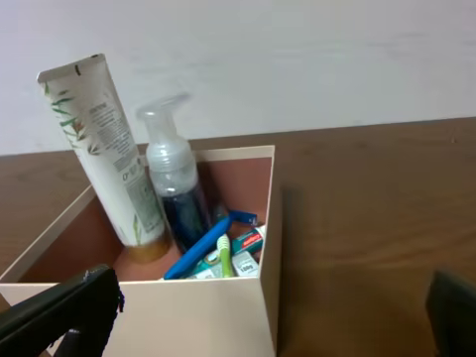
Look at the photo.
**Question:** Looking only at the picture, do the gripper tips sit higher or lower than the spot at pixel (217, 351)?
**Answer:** The gripper tips are higher in the picture.

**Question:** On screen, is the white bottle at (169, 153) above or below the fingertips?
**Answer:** The white bottle at (169, 153) appears above the fingertips in the picture.

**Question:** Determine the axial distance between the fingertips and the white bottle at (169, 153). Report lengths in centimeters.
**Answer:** Approx. 20.0 cm.

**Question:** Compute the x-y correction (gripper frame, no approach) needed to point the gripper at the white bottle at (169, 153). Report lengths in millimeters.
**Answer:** Move 91 mm to the left and 30 mm down.

